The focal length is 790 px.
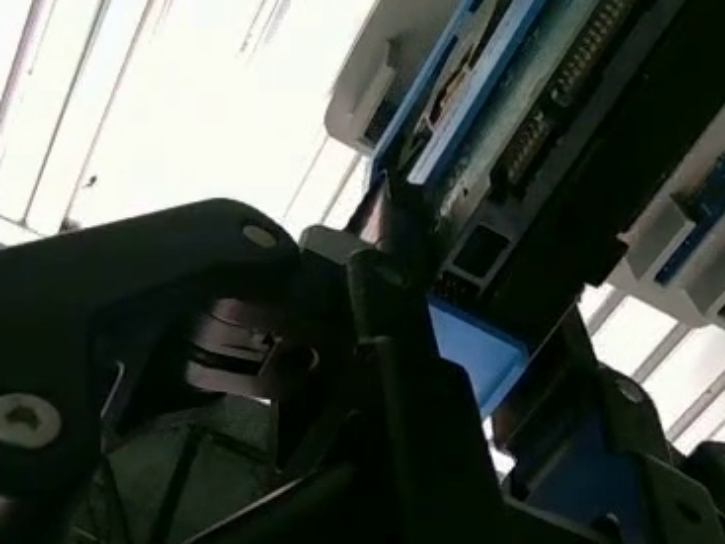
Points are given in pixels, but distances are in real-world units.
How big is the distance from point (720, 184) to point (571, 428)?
0.243 meters

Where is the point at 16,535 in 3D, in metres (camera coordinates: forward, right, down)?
(0.064, -0.028, 0.021)

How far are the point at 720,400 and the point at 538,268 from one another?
32.9 cm

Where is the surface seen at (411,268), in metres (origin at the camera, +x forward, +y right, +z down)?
(0.127, 0.008, -0.001)

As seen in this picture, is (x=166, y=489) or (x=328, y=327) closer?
(x=328, y=327)

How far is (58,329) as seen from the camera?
80mm

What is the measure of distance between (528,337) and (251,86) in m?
0.242

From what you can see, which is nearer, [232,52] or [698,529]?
[698,529]

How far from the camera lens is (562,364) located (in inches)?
5.07

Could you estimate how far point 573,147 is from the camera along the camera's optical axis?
113mm

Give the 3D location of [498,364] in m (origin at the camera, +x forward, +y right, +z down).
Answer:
(0.121, 0.021, 0.015)

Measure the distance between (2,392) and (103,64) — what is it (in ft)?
0.965

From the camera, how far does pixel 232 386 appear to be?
109 millimetres

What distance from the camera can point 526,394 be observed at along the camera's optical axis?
5.18 inches

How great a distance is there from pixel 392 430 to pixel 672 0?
6.9 centimetres

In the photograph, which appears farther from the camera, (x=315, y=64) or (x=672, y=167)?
(x=315, y=64)

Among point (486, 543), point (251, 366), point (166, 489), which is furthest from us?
point (166, 489)

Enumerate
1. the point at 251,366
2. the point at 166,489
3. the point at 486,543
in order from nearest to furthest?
1. the point at 486,543
2. the point at 251,366
3. the point at 166,489

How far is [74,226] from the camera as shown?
37.9 centimetres

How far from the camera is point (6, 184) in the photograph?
14.38 inches

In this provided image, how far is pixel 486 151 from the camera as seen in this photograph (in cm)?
12.9

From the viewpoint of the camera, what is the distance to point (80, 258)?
0.091 m

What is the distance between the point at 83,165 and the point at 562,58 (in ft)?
0.953
